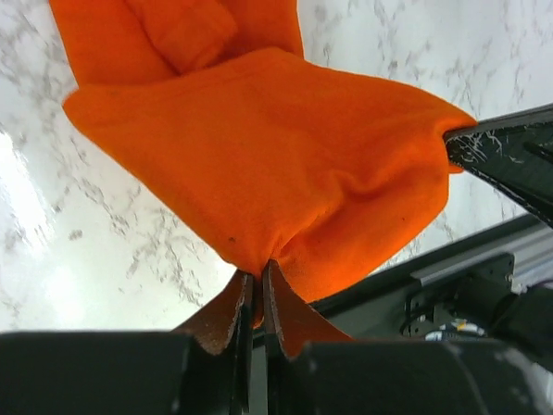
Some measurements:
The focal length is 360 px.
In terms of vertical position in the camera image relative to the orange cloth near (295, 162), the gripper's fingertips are further down.
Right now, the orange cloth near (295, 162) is 0.06 m from the gripper tips.
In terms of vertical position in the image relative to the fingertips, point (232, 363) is further down.
